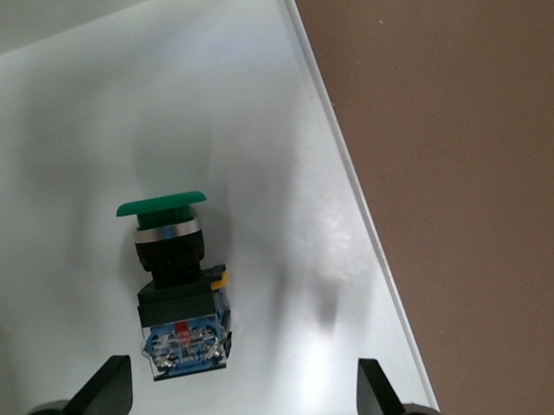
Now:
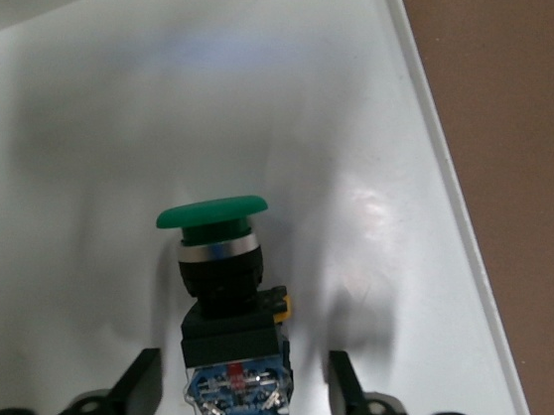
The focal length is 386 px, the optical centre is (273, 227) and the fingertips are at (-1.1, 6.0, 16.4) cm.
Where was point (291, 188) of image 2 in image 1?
[227, 184]
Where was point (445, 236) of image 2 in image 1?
[350, 221]
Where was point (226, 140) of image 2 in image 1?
[176, 147]
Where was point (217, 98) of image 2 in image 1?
[168, 113]
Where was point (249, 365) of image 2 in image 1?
[193, 323]
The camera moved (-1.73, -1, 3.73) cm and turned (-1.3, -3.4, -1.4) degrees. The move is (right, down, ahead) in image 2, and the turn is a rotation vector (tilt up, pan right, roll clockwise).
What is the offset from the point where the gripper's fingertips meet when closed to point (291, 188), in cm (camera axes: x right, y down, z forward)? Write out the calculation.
Match in image 1: (227, 184)
Lens distortion: small
With the camera's turn undone = (227, 184) rotated by (1.3, 3.4, 1.4) degrees = (251, 175)
Disparity in x = 251 − 291 = -40 px
Pixels from centre = 251 − 273 = -22 px
Depth = (focal length × move right − pixels from centre × move ahead) ÷ disparity = (386 × (-1.73) − (-22) × 3.73) ÷ (-40) = (-667.78 − (-82.06)) ÷ (-40) = -585.72 ÷ (-40) = 14.6 cm
Right of the camera = (x − centre x) × depth ÷ focal length = (291 − 273) × 14.6 ÷ 386 = 0.7 cm
Down from the camera = (y − centre y) × depth ÷ focal length = (188 − 227) × 14.6 ÷ 386 = -1.5 cm
From the fingertips = (right, down, depth) − fingertips = (0.7, -1.5, 14.6) − (-1.1, 6.0, 16.4) = (1.8, -7.5, -1.8) cm
Would the fingertips close on that exact spot? no
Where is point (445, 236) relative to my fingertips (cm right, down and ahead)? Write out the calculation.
Match in image 1: (350, 221)
Lens distortion: small
With the camera's turn undone = (350, 221) rotated by (1.3, 3.4, 1.4) degrees = (374, 214)
Disparity in x = 374 − 445 = -71 px
Pixels from centre = 374 − 273 = 101 px
Depth = (focal length × move right − pixels from centre × move ahead) ÷ disparity = (386 × (-1.73) − 101 × 3.73) ÷ (-71) = (-667.78 − 376.73) ÷ (-71) = -1044.51 ÷ (-71) = 14.7 cm
Right of the camera = (x − centre x) × depth ÷ focal length = (445 − 273) × 14.7 ÷ 386 = 6.6 cm
Down from the camera = (y − centre y) × depth ÷ focal length = (236 − 227) × 14.7 ÷ 386 = 0.3 cm
From the fingertips = (right, down, depth) − fingertips = (6.6, 0.3, 14.7) − (-1.1, 6.0, 16.4) = (7.7, -5.7, -1.7) cm
Would the fingertips close on that exact spot? no
